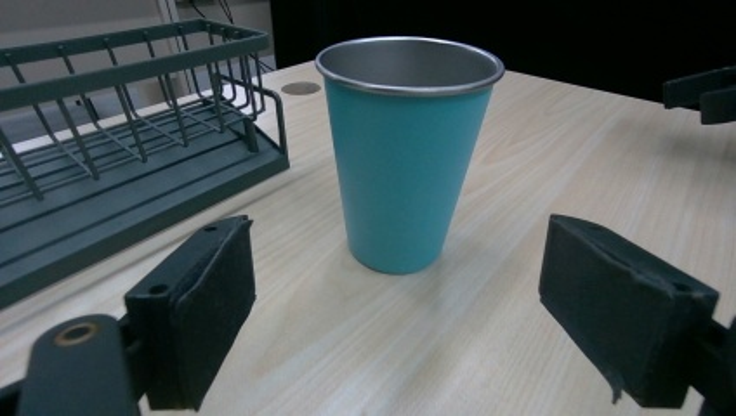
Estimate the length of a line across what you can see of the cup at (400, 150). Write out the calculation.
Real size: about 6.9 cm
Edges: (330, 126), (466, 173)
Size in pixels = sqrt((466 - 330)^2 + (173 - 126)^2) = 144 px
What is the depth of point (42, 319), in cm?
18.7
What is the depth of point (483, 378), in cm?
16.6
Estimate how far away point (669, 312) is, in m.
0.062
